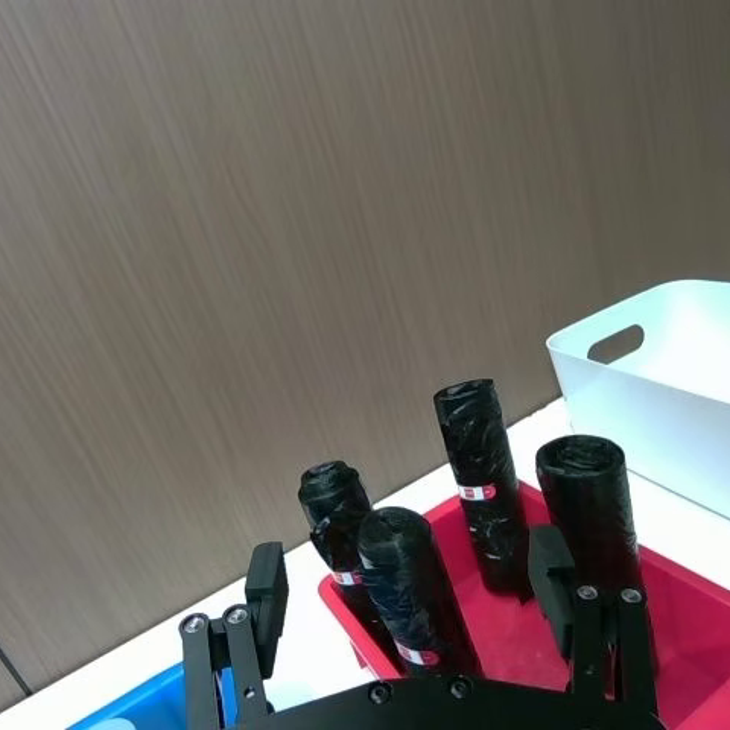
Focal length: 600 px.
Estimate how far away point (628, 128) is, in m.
0.705
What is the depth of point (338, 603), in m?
0.402
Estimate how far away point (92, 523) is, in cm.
51.1
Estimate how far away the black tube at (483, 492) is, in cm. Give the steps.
Physical size ≈ 4.4 cm
Endpoints: (460, 498), (518, 484)
Size in the image = √((518 - 460)² + (498 - 484)²) = 60 px
Depth = focal length × physical size / size in the image = 600 × 4.4 / 60 = 44.0 cm
